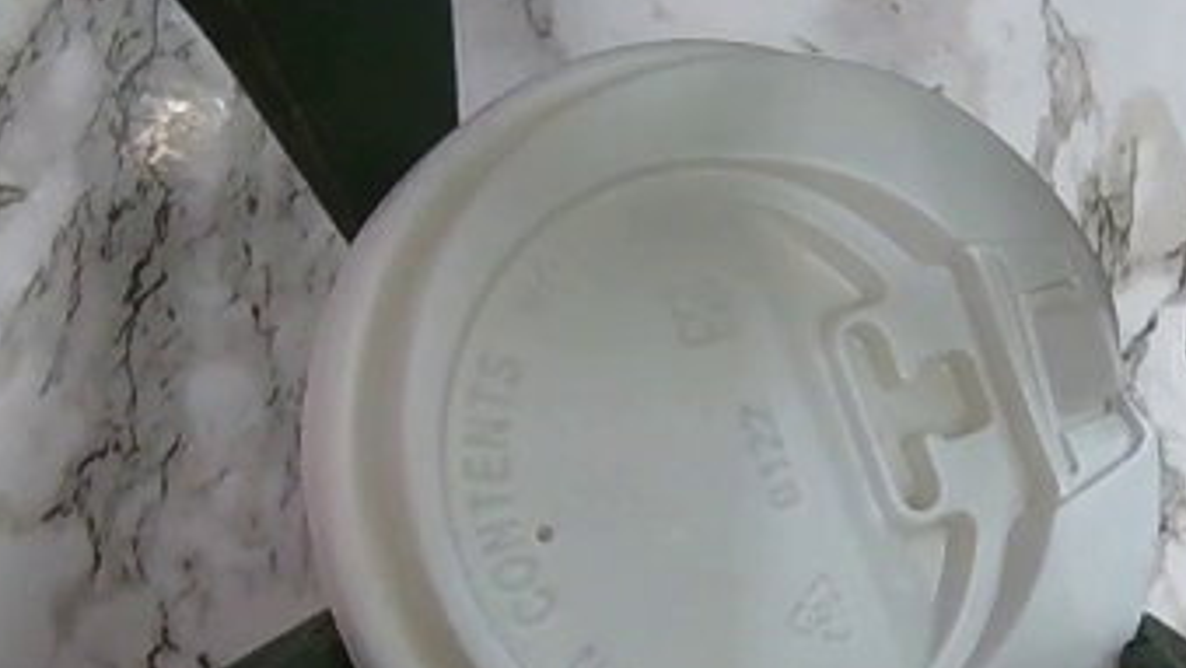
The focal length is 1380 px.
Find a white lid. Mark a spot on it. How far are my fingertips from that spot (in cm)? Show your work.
Where the fingertips would meet: at (734, 651), depth ≈ 14.9 cm
White lid: at (732, 452), depth ≈ 12.8 cm
Forward = object depth - fingertip depth = 12.8 - 14.9 = -2.1 cm
Right of the fingertips ≈ 0.1 cm
Down from the fingertips ≈ -2.1 cm
Distance = √(forward² + right² + down²) = √((-2.1)² + 0.1² + (-2.1)²) = 3.0 cm
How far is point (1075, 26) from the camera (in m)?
0.33
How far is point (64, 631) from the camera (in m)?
0.21
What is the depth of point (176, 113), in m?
0.23
